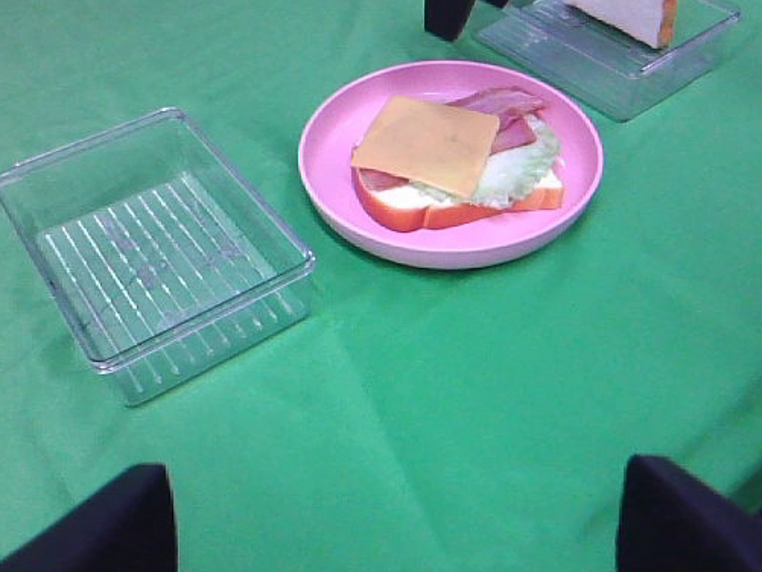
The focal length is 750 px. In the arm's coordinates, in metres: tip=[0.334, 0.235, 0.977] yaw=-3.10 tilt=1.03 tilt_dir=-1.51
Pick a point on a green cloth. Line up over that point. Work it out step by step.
Green cloth: at (394, 473)
Where the gripper would land: below the image
Error right in the image ≈ 0.000 m
Error up in the image ≈ 0.131 m
Image right, in the arm's axes = (cos(yaw), sin(yaw)) = (cos(-3.10), sin(-3.10)) = (-0.999, -0.042)
Image up, in the arm's axes = (-sin(yaw), cos(yaw)) = (0.042, -0.999)
Move = error right × image right + error up × image up = 0.000 × (-0.999, -0.042) + 0.131 × (0.042, -0.999) = (0.006, -0.131) m
Target = tip + move = (0.334, 0.235) + (0.006, -0.131) = (0.340, 0.104) m
Distance to move = √(0.006² + (-0.131)²) = 0.131 m
Lined up before moving (within 0.02 m)? 0.131 ≥ 0.02, so no
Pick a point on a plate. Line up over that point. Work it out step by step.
Plate: at (493, 241)
Where the gripper would land: below the image
Error right in the image ≈ 0.066 m
Error up in the image ≈ 0.296 m
Image right, in the arm's axes = (cos(yaw), sin(yaw)) = (cos(-3.10), sin(-3.10)) = (-0.999, -0.042)
Image up, in the arm's axes = (-sin(yaw), cos(yaw)) = (0.042, -0.999)
Move = error right × image right + error up × image up = 0.066 × (-0.999, -0.042) + 0.296 × (0.042, -0.999) = (-0.054, -0.298) m
Target = tip + move = (0.334, 0.235) + (-0.054, -0.298) = (0.280, -0.063) m
Distance to move = √((-0.054)² + (-0.298)²) = 0.303 m
Lined up before moving (within 0.02 m)? 0.303 ≥ 0.02, so no
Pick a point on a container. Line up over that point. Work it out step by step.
Container: at (169, 265)
Where the gripper would land: below the image
Error right in the image ≈ -0.147 m
Error up in the image ≈ 0.284 m
Image right, in the arm's axes = (cos(yaw), sin(yaw)) = (cos(-3.10), sin(-3.10)) = (-0.999, -0.042)
Image up, in the arm's axes = (-sin(yaw), cos(yaw)) = (0.042, -0.999)
Move = error right × image right + error up × image up = -0.147 × (-0.999, -0.042) + 0.284 × (0.042, -0.999) = (0.159, -0.278) m
Target = tip + move = (0.334, 0.235) + (0.159, -0.278) = (0.493, -0.043) m
Distance to move = √(0.159² + (-0.278)²) = 0.320 m
Lined up before moving (within 0.02 m)? 0.320 ≥ 0.02, so no
